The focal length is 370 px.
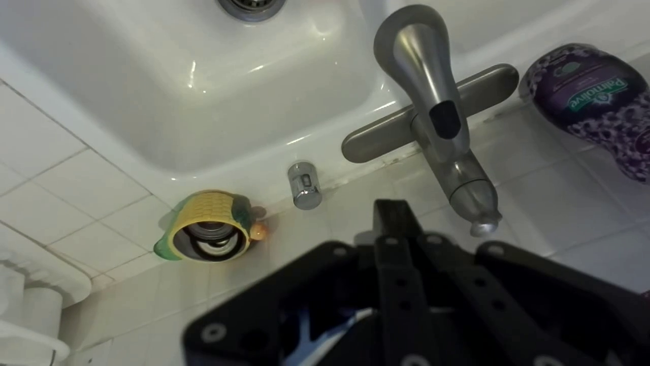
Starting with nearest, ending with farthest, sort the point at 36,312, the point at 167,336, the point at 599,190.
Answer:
the point at 599,190
the point at 167,336
the point at 36,312

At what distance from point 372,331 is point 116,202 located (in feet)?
1.926

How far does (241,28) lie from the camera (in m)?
0.616

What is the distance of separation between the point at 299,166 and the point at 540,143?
0.331 metres

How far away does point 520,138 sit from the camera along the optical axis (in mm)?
512

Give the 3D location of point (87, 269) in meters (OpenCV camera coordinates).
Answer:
(-0.435, 0.156, 0.678)

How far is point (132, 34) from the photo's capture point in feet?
1.914

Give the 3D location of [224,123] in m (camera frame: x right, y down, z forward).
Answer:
(-0.170, -0.100, 0.619)

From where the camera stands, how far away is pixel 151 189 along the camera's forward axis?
560 mm

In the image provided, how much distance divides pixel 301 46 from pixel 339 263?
0.594m

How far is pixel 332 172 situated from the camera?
0.588m

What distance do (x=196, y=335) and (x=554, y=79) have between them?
1.710 ft

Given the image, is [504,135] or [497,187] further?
[504,135]

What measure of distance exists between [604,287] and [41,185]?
64.5 centimetres

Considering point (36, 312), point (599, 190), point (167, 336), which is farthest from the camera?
point (36, 312)

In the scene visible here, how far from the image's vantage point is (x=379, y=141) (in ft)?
1.805

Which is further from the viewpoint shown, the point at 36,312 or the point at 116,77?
the point at 36,312

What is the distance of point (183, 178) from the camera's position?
21.63 inches

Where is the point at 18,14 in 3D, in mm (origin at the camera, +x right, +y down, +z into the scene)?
(-352, -193, 427)

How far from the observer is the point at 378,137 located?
54.6 centimetres

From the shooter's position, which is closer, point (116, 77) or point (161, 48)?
point (116, 77)

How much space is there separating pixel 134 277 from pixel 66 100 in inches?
14.84

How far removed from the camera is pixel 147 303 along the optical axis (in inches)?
25.48
